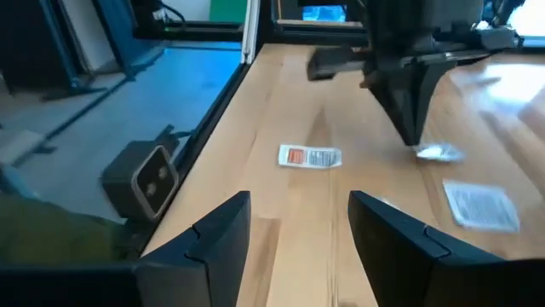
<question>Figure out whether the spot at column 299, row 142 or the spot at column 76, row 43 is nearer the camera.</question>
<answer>spot at column 299, row 142</answer>
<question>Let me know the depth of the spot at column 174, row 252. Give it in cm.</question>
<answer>6.1</answer>
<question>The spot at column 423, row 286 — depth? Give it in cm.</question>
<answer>6.1</answer>
